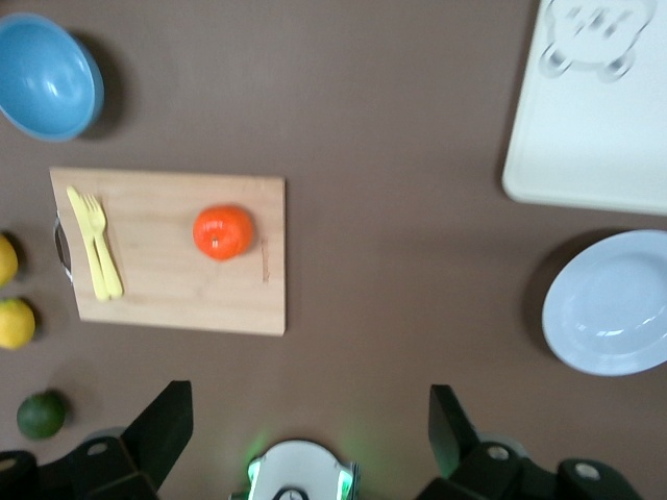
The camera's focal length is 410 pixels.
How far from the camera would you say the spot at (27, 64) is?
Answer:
About 19.7 inches.
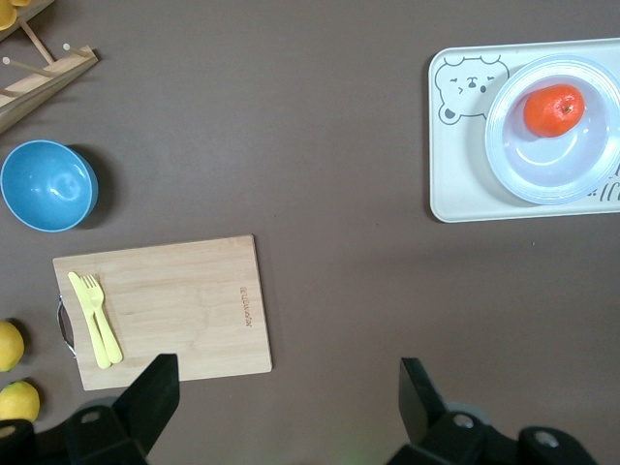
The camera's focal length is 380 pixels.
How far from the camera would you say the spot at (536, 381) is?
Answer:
About 26.0 inches.
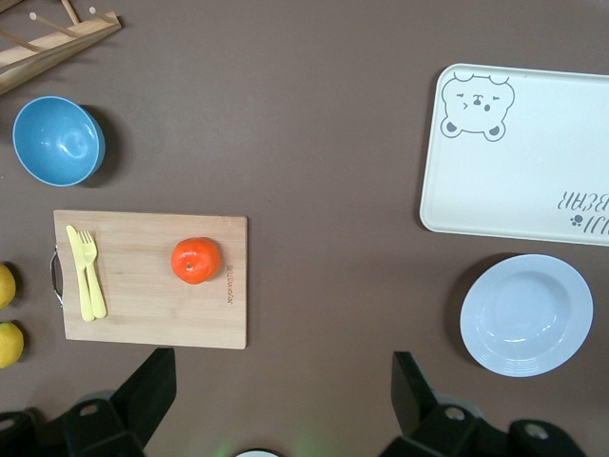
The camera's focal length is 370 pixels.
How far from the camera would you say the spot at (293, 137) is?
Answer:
About 23.6 inches.
